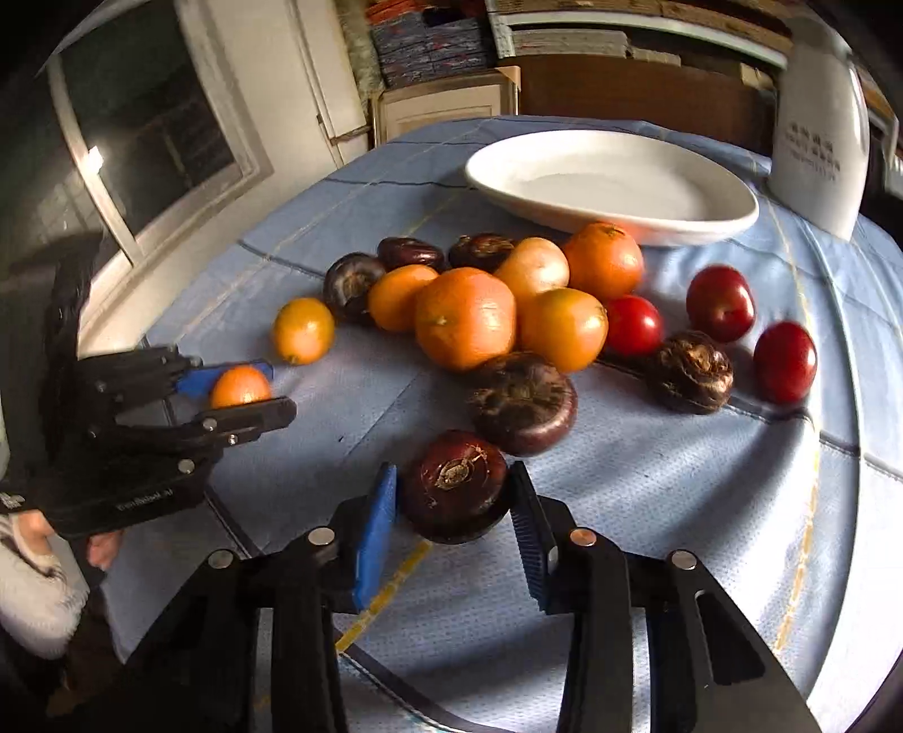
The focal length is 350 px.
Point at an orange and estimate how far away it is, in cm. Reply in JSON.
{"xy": [465, 311], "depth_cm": 14.0}
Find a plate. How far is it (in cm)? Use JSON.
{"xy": [559, 179], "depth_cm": 28.1}
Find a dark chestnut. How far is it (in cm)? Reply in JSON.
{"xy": [525, 403], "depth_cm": 12.8}
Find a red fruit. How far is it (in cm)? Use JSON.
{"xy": [719, 299], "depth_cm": 12.9}
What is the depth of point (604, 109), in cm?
78.0
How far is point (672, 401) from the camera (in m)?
0.13
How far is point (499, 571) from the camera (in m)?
0.11
